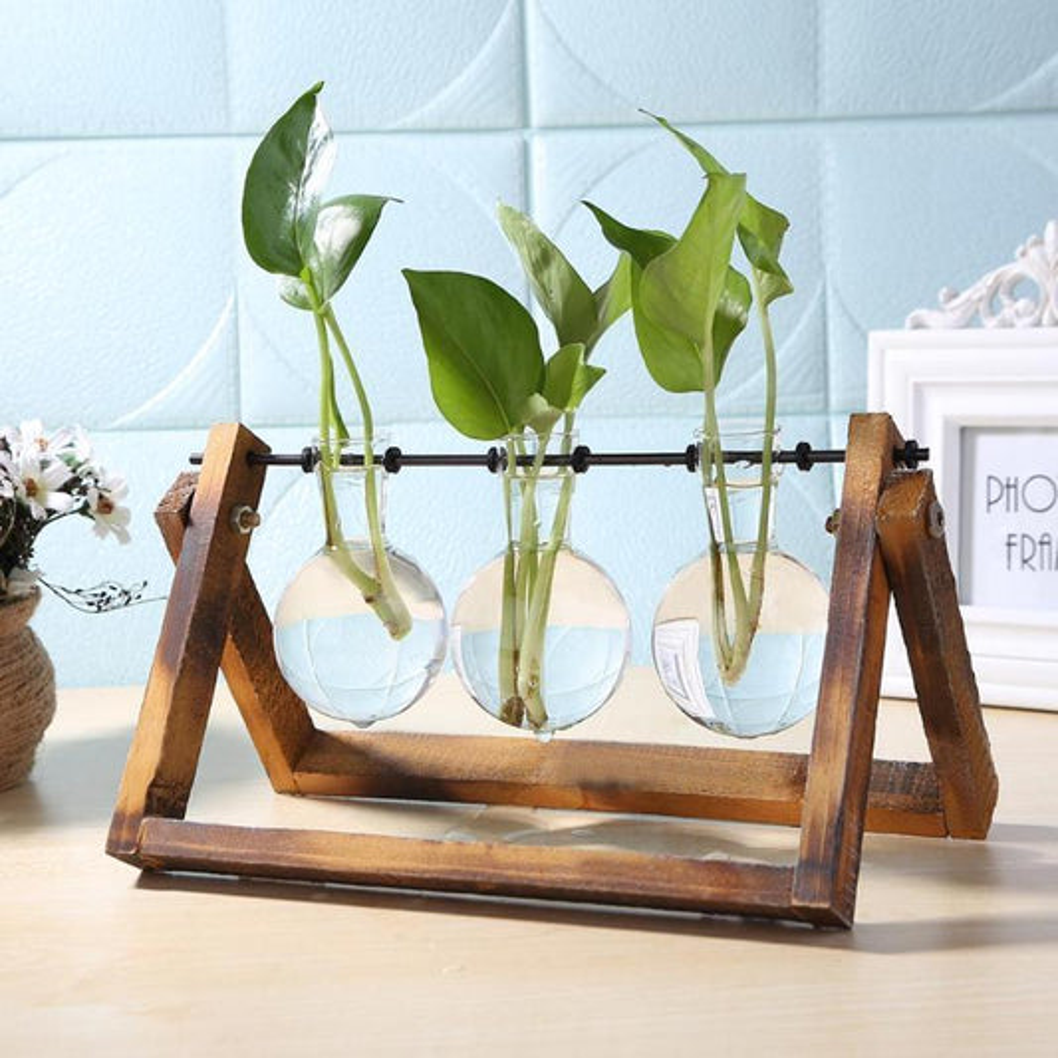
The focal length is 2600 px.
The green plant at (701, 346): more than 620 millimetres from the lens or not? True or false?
True
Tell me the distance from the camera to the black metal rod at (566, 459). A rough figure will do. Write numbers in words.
Eight hundred eighty-four millimetres
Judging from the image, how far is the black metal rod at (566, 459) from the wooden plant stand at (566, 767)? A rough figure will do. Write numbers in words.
One hundred thirty-three millimetres
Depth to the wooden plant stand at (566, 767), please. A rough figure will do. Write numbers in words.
Nine hundred fifty-seven millimetres
